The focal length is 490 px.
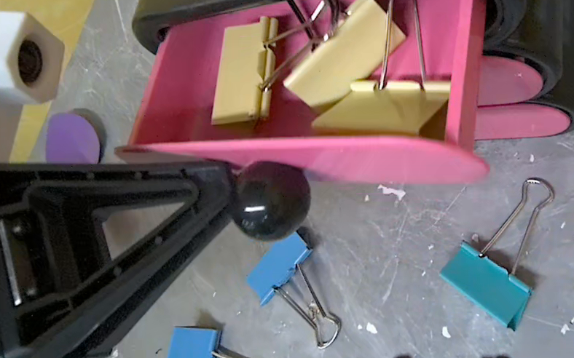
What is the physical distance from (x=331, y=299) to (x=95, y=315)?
19.3 cm

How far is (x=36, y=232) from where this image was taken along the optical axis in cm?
21.3

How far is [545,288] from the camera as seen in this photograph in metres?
0.27

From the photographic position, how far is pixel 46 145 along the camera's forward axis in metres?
0.69

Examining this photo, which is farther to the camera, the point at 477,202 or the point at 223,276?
the point at 223,276

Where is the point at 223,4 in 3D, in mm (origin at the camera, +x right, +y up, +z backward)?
(-25, 69, -216)

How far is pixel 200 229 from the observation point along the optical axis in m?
0.22

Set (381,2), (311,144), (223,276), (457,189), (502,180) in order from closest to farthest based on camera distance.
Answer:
(311,144) < (381,2) < (502,180) < (457,189) < (223,276)

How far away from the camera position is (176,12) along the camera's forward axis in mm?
235

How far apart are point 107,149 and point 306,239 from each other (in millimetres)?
300

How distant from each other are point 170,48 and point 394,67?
0.12 meters

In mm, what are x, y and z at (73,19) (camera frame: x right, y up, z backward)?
(-289, 219, -799)

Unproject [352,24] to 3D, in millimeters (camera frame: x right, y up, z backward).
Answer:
(27, 59, -199)

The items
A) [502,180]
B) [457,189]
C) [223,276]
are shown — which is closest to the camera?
[502,180]

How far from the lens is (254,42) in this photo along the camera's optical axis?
249 millimetres

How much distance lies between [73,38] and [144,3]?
1.977 ft

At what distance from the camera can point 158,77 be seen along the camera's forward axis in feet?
0.86

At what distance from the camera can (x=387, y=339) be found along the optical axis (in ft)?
1.08

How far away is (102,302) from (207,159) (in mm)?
59

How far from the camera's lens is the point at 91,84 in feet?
2.20

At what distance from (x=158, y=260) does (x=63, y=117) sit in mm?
514

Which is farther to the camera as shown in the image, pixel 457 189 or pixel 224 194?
pixel 457 189
